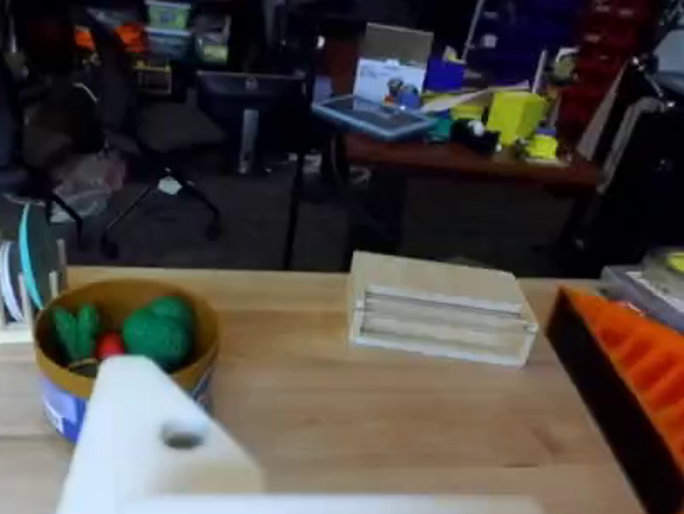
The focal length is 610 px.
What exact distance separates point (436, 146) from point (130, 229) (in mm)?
1534

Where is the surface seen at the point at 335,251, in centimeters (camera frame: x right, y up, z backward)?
(-3.3, 2.5, -270.5)

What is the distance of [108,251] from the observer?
96.92 inches

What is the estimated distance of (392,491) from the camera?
18.97 inches

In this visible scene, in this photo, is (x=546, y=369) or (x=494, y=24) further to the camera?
(x=494, y=24)

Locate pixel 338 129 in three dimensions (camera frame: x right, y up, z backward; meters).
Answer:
(-0.013, 0.349, -1.713)

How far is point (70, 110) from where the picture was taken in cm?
269.3

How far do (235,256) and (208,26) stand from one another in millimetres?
2062

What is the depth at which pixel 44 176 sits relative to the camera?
2.028 meters

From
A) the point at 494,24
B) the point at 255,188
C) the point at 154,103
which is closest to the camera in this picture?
the point at 154,103

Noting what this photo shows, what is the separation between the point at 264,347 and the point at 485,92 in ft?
4.962

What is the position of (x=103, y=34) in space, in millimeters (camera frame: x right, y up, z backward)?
(-895, 837, -2258)

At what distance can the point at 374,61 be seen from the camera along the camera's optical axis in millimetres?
1954

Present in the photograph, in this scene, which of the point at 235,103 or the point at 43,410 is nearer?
the point at 43,410

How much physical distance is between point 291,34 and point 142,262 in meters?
2.193

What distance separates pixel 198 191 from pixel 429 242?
1106mm

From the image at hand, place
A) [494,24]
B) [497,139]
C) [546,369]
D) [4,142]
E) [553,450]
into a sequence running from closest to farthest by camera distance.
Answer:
[553,450] < [546,369] < [497,139] < [4,142] < [494,24]

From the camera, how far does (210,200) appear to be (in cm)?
299.4

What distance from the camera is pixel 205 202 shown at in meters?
2.820

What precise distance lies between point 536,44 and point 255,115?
72.52 inches

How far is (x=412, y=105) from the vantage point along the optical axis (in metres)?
1.903

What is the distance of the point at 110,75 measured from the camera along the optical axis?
2.251 metres

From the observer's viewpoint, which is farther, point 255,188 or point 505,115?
point 255,188
